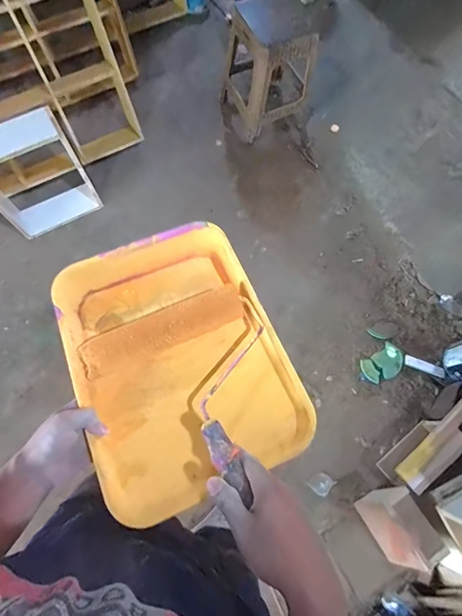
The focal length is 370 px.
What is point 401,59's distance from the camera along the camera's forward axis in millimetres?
2155

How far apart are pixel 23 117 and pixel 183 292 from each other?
1249mm

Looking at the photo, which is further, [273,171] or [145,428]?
[273,171]

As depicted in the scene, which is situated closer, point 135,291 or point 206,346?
point 206,346

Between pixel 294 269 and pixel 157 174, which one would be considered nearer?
pixel 294 269

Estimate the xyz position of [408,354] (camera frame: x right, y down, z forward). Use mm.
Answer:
(744, 193, 1542)

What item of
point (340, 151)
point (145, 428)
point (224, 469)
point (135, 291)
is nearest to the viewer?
point (224, 469)

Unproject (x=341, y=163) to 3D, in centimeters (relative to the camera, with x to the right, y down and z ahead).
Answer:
(57.6, -75.5, 191.4)

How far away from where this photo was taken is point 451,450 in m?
1.195

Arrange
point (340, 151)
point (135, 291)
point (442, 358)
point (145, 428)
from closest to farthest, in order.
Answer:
1. point (145, 428)
2. point (135, 291)
3. point (442, 358)
4. point (340, 151)

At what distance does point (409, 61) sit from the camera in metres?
2.148

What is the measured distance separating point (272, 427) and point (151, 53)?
2491mm

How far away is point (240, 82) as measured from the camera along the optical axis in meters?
1.935

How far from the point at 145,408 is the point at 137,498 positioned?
11.5 cm

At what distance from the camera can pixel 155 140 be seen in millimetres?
1959

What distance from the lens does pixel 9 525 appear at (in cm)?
43.9

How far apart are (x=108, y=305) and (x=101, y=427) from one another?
8.60 inches

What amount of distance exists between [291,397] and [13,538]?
386mm

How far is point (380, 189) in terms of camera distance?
181.1 cm

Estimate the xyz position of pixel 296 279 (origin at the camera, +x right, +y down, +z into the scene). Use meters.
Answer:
(0.304, -0.134, 1.709)

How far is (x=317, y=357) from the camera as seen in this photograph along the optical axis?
159.6 centimetres

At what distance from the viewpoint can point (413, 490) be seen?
116.3 centimetres

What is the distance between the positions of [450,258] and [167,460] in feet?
5.488
